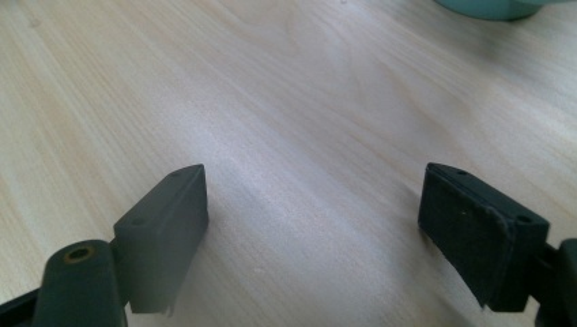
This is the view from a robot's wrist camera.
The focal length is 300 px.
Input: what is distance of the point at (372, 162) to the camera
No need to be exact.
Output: 12 cm
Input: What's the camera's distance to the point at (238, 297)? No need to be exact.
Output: 9 cm
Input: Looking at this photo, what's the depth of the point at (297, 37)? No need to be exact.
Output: 15 cm
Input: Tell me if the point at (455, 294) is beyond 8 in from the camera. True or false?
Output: False
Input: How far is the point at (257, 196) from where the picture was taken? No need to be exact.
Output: 11 cm
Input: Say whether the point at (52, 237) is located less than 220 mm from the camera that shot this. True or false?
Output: True
